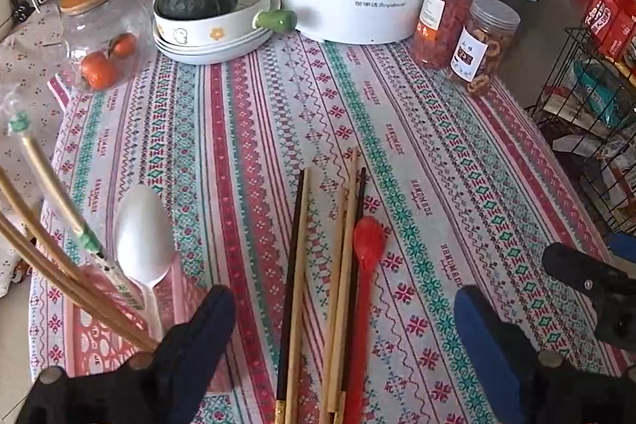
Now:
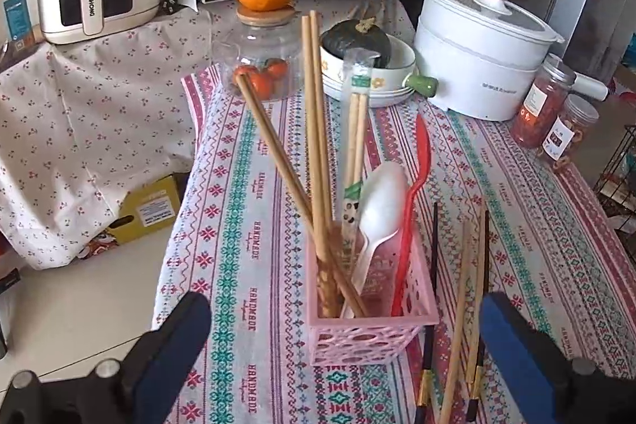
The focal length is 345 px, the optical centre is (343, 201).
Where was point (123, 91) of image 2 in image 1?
out of view
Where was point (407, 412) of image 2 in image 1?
out of view
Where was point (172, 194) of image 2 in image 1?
hidden
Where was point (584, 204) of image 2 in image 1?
[513, 132]
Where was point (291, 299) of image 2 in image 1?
hidden
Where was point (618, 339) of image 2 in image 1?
[562, 321]
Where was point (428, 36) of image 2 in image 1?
out of view
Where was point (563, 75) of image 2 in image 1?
out of view
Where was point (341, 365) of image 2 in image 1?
hidden
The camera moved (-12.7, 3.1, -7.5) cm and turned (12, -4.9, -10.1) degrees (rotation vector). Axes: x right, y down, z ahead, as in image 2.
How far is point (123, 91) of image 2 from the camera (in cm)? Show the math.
In image 1: out of view, so can't triangulate
Depth by eye ≈ 48.5 cm
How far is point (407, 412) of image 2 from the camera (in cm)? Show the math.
In image 1: out of view, so can't triangulate
Depth by eye ≈ 23.2 cm
